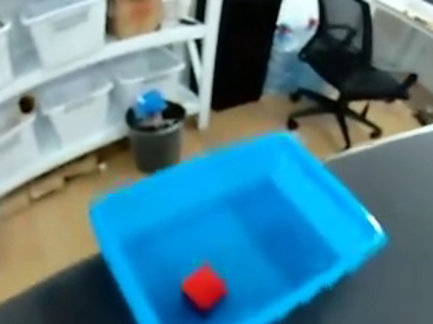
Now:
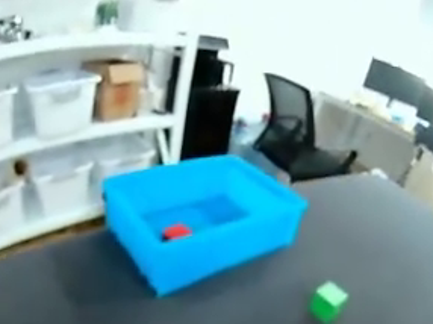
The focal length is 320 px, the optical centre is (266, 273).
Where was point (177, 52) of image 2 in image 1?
out of view
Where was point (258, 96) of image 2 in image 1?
[304, 0]
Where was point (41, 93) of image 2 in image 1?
[41, 22]
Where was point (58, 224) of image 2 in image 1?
[77, 152]
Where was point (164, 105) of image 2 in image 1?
[194, 13]
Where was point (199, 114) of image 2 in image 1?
[235, 22]
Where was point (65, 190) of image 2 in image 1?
[82, 116]
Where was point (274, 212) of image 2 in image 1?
[342, 259]
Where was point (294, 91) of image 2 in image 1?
[347, 0]
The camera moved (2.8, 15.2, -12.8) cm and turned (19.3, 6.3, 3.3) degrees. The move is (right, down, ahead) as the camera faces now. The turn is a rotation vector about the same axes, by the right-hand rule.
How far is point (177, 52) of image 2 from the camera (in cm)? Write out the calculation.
Match in image 1: out of view, so can't triangulate
Estimated depth ≈ 139.0 cm
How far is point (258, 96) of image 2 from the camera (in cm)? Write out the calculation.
Match in image 1: (304, 0)
Lens distortion: too large to triangulate
Estimated depth ≈ 216.4 cm
